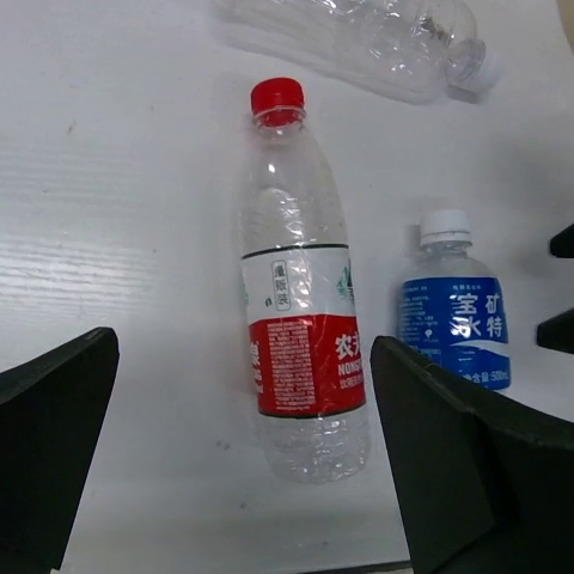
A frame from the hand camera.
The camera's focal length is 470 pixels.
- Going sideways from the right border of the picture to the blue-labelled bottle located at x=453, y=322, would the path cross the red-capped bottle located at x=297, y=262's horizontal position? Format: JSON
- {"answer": "no"}
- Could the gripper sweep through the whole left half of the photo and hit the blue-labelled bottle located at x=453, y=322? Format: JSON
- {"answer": "no"}
